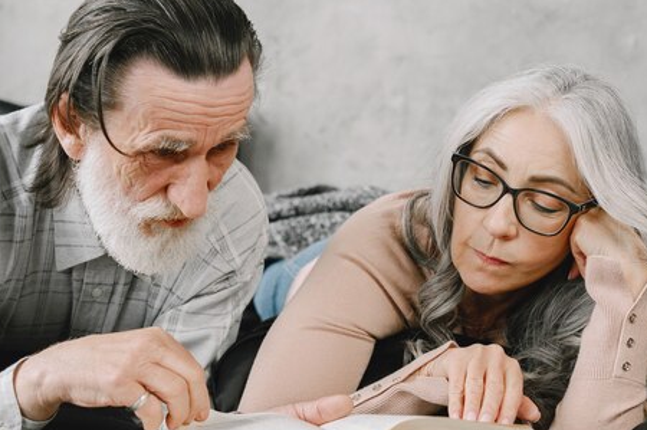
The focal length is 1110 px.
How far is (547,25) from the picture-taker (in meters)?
3.41

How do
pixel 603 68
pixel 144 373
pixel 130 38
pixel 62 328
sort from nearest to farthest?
pixel 144 373
pixel 130 38
pixel 62 328
pixel 603 68

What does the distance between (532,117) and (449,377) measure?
0.44m

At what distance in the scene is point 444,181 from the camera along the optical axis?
1.72 m

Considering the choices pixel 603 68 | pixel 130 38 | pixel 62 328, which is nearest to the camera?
pixel 130 38

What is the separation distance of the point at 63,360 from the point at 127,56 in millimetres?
424

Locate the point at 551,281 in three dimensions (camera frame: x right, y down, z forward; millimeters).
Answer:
(368, 107, 1803)

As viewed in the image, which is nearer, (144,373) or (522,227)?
(144,373)

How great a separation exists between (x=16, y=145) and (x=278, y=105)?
6.55ft

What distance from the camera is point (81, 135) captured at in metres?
1.52

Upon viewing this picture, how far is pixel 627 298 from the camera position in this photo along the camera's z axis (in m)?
1.60

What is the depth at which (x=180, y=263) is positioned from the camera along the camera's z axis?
1554 mm

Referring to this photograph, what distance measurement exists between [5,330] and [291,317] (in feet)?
1.40

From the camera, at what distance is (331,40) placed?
3482 millimetres

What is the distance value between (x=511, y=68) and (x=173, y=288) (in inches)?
79.8

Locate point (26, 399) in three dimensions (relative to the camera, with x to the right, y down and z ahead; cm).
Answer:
(-33, 21, 124)

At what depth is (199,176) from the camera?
1.41m

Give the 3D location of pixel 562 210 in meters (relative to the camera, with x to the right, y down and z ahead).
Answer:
(0.35, -0.01, 1.63)

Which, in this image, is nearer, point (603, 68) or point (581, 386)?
point (581, 386)

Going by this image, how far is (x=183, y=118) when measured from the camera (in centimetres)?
140

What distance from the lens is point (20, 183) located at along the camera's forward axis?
157cm

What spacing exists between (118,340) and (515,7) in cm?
250

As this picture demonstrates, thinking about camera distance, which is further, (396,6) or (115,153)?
(396,6)
